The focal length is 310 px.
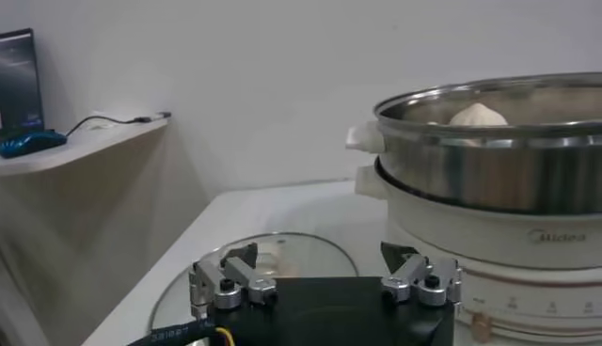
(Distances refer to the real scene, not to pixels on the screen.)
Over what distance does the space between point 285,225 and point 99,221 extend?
2.047ft

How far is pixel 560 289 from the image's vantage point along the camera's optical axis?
26.1 centimetres

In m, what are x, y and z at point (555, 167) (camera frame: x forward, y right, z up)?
(0.226, 0.186, 0.006)

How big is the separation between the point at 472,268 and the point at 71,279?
1154 mm

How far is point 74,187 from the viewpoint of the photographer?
850 mm

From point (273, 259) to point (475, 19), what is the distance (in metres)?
0.591

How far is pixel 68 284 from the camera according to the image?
0.983 m

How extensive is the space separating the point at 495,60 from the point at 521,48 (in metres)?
0.050

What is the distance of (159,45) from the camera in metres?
0.696

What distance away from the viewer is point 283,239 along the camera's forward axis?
535 millimetres

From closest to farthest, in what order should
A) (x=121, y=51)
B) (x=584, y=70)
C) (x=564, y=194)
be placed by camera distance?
(x=564, y=194), (x=584, y=70), (x=121, y=51)

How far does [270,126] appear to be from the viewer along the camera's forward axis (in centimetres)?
73.1

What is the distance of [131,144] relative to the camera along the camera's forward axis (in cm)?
78.5

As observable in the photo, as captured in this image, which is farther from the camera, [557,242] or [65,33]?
[65,33]

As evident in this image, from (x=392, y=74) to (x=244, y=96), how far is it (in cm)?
33.4

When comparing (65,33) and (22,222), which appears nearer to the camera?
(65,33)

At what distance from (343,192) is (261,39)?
0.378m

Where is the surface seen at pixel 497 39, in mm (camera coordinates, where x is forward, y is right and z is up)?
(606, 383, 269)

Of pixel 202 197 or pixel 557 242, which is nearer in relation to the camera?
pixel 557 242

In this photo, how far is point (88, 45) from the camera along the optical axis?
0.715 metres

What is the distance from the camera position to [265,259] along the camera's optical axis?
40.9cm

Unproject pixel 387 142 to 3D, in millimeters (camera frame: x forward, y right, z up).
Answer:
(337, 91, 37)

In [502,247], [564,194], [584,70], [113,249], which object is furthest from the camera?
[113,249]
